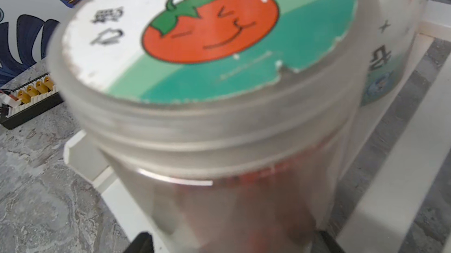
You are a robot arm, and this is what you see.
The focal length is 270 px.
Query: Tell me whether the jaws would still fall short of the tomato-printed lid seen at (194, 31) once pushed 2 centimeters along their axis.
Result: no
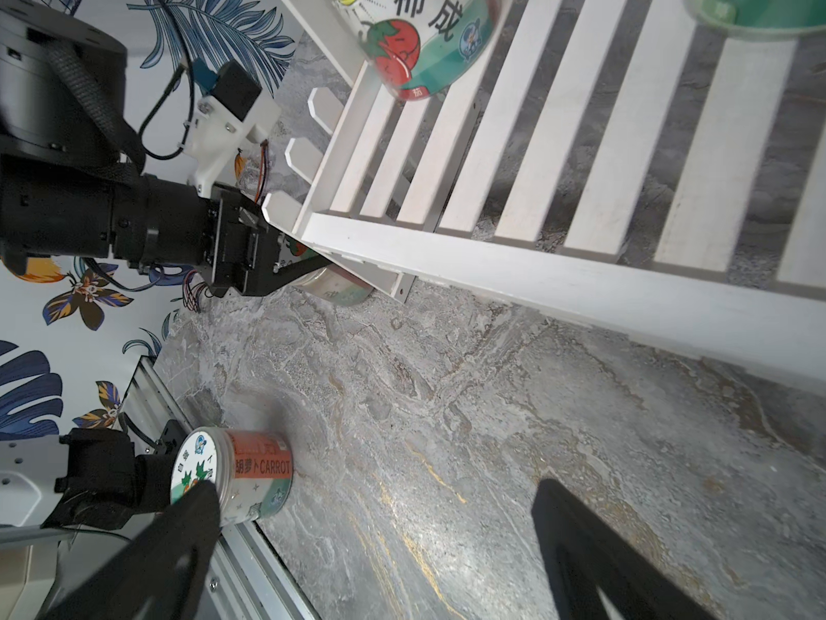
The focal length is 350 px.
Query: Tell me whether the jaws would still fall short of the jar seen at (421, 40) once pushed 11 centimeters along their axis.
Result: yes
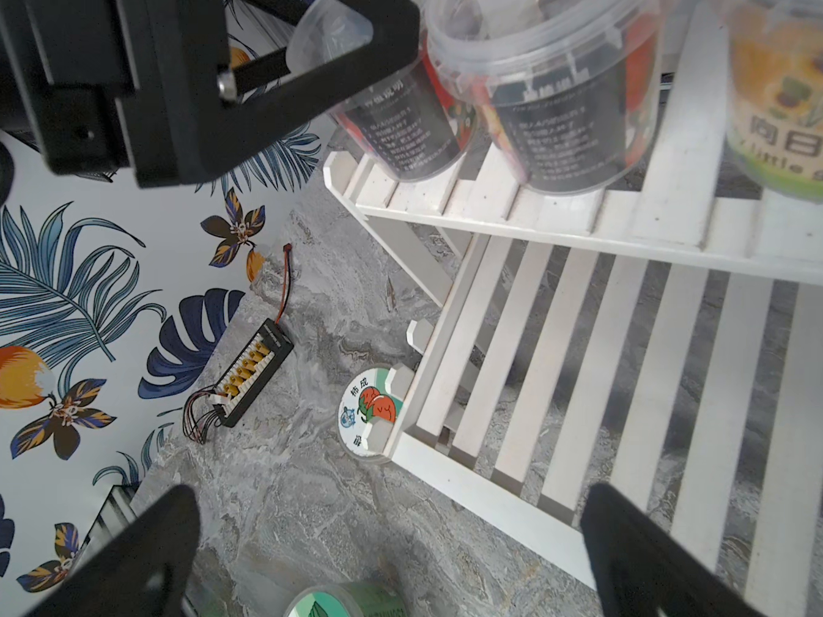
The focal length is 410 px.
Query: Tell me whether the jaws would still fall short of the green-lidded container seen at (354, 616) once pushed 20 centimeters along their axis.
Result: no
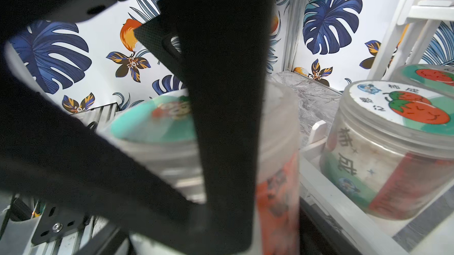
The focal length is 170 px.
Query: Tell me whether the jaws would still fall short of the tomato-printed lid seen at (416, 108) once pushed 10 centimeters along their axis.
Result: no
